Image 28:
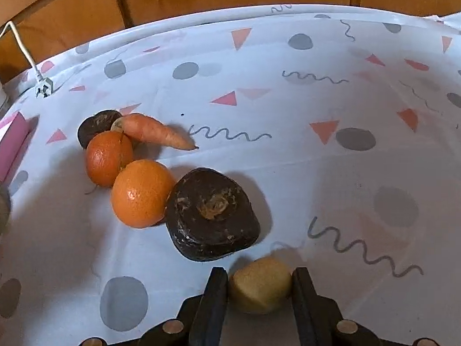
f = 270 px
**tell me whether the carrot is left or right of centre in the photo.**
Left

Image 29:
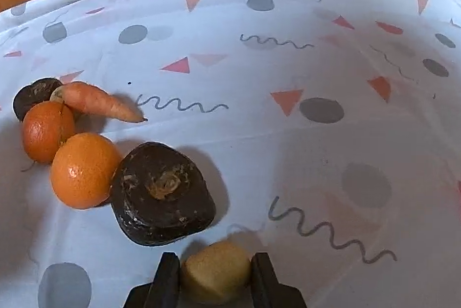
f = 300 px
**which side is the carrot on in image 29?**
Left

